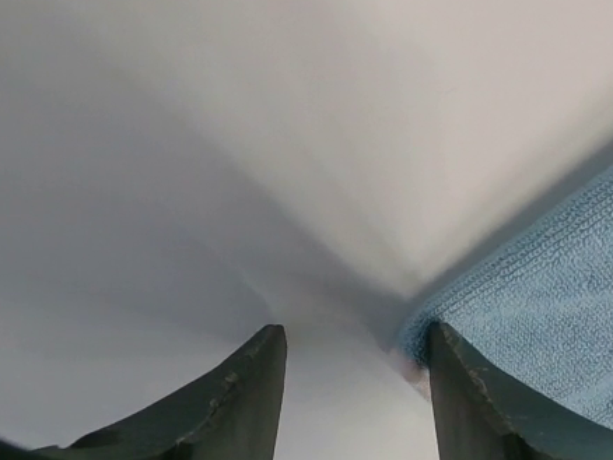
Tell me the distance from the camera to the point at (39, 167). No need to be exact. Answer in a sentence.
The distance between the lens and the point at (39, 167) is 13 cm.
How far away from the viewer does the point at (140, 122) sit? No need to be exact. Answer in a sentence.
Along the camera's viewing axis, the point at (140, 122) is 12 cm out.
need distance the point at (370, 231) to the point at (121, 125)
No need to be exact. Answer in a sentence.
The vector from the point at (370, 231) to the point at (121, 125) has a length of 6 cm.
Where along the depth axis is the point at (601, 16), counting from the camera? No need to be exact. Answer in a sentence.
The point at (601, 16) sits 11 cm from the camera.
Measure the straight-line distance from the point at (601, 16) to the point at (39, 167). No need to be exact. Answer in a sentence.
Going straight from the point at (601, 16) to the point at (39, 167) covers 13 cm.
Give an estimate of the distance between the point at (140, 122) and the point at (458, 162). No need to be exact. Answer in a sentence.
Measured in 3D, the distance from the point at (140, 122) to the point at (458, 162) is 7 cm.
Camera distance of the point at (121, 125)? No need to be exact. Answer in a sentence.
The camera's distance to the point at (121, 125) comes out to 12 cm.
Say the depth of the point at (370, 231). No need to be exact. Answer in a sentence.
Relative to the camera, the point at (370, 231) sits at a depth of 13 cm.
